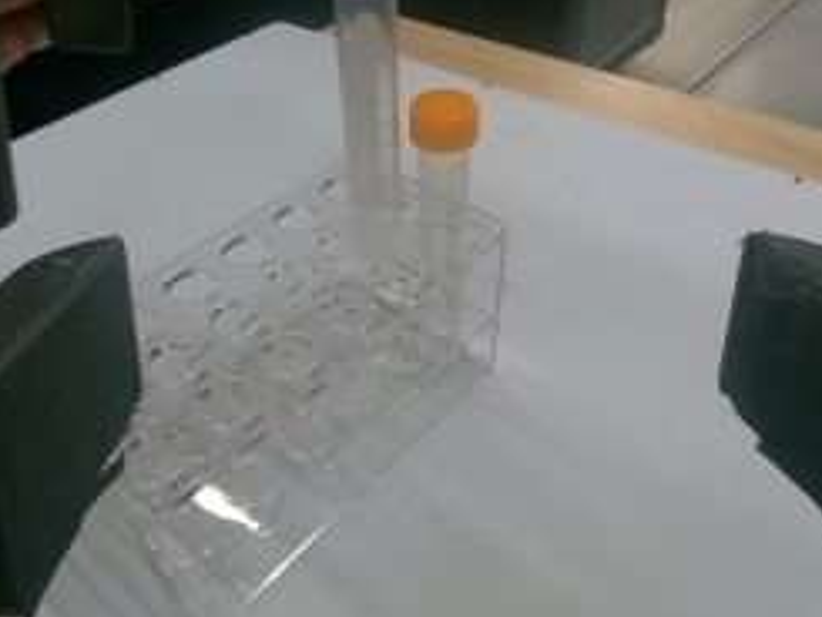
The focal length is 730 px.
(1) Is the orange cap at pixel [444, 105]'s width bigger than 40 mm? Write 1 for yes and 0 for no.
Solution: 0
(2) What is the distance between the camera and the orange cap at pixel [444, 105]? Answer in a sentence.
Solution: In camera coordinates, the orange cap at pixel [444, 105] has a depth of 217 mm.
